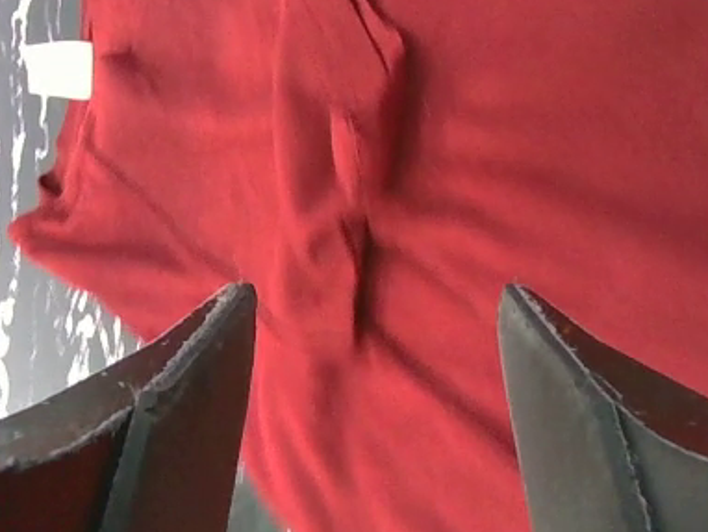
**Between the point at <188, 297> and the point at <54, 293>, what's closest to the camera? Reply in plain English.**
I'd say the point at <188, 297>.

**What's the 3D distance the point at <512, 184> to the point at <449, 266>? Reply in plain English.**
About 3.8cm.

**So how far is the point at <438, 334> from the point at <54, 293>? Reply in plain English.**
Around 32.1cm, point to point.

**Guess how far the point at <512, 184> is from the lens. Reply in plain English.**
Close to 21.7cm.

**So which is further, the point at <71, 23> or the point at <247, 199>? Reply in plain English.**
the point at <71, 23>

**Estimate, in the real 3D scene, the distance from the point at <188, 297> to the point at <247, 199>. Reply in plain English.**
I get 6.4cm.

